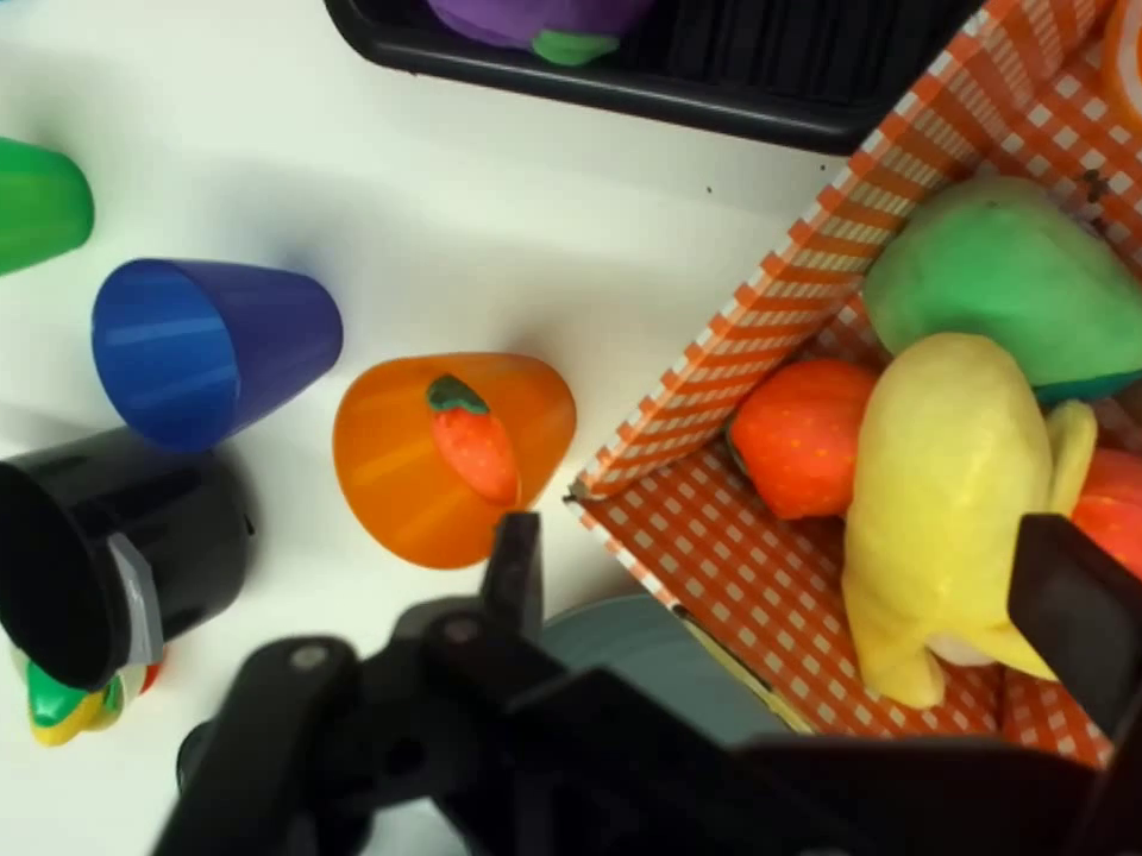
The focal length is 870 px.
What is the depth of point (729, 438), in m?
0.311
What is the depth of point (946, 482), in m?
0.229
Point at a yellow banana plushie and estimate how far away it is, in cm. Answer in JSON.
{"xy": [973, 465], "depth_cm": 22.6}
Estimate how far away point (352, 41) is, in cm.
33.9
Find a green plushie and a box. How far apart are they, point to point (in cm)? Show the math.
Green plushie: pixel (995, 271), depth ~ 23.8 cm
Box: pixel (1005, 111), depth ~ 25.2 cm
Offset in the image plane ~ 5.0 cm
Depth offset = 25.2 - 23.8 = 1.4 cm
Total distance = sqrt(offset in the image plane**2 + depth offset**2) = sqrt(5.0**2 + 1.4**2) = 5.2 cm
